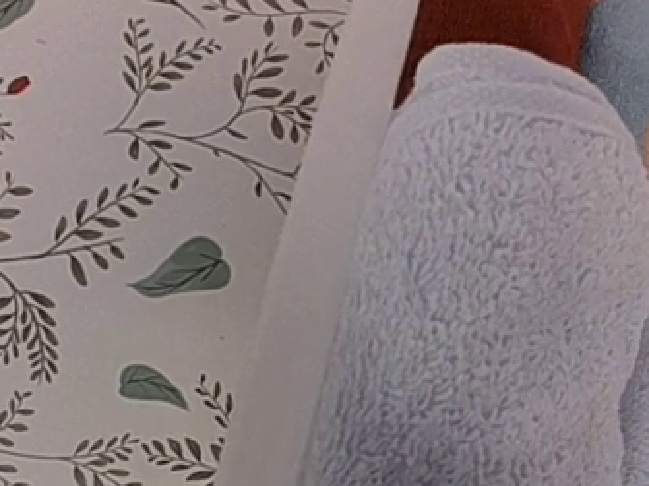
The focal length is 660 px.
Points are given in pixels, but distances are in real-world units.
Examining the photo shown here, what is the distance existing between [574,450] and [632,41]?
168mm

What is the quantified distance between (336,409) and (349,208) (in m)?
0.04

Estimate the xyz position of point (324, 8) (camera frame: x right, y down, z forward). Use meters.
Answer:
(0.000, -0.092, 0.249)

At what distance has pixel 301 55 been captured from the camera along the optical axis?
0.24m

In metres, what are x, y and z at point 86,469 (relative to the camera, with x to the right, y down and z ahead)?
(-0.074, 0.069, 0.187)

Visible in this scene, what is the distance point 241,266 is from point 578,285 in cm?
13.0

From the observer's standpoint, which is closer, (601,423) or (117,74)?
(601,423)

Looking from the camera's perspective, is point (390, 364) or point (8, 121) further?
point (8, 121)

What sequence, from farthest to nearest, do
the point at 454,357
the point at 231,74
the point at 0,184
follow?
1. the point at 231,74
2. the point at 0,184
3. the point at 454,357

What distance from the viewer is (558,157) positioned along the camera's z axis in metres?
0.11

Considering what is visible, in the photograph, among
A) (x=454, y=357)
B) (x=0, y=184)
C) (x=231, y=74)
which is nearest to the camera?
(x=454, y=357)

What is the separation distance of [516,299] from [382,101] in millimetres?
47

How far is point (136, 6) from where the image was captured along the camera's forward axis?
0.742 ft

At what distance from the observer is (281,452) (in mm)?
106

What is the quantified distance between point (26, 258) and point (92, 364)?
4.0 centimetres

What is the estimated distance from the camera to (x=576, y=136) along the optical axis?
0.11 metres

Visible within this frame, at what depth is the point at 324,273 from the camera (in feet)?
0.38

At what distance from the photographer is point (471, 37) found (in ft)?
0.59

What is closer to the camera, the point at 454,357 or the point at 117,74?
the point at 454,357

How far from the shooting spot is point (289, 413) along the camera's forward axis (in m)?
0.11

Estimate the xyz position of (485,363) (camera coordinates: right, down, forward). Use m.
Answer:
(0.026, 0.019, 0.102)

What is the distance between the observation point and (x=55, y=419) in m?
0.19
